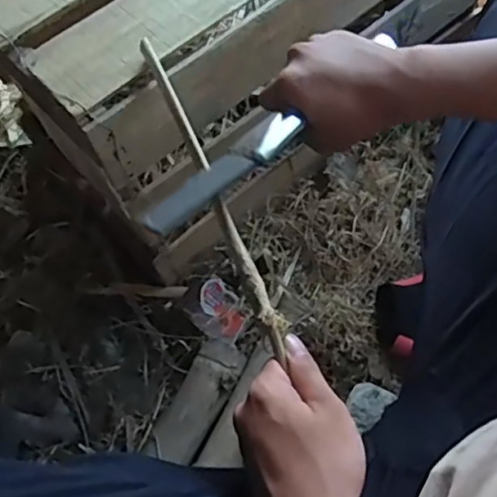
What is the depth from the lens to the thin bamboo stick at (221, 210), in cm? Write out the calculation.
Edges: (141, 43), (285, 352)
Real span across the line of sight ≈ 26.3 cm
Apparent span = √((285 − 141)² + (352 − 43)²) = 341 px
Focal length ≈ 600 px
Distance from the camera = focal length × real span ÷ apparent span = 600 × 26.3 ÷ 341 = 46.3 cm
